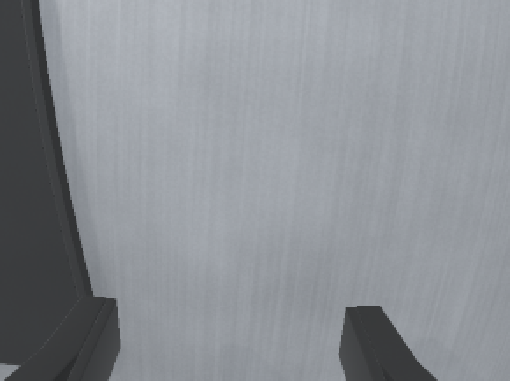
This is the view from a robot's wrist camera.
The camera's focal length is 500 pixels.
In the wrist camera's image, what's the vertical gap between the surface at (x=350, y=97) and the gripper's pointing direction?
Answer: up: 5.0 cm
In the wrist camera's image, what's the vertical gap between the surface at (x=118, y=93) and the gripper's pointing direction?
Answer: up: 5.0 cm
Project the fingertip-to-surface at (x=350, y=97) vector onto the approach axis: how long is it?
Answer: 2.6 cm
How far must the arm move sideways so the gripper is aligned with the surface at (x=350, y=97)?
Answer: right: 3.0 cm
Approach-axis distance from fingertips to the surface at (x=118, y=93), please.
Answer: 3.0 cm
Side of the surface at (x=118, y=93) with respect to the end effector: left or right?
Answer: left
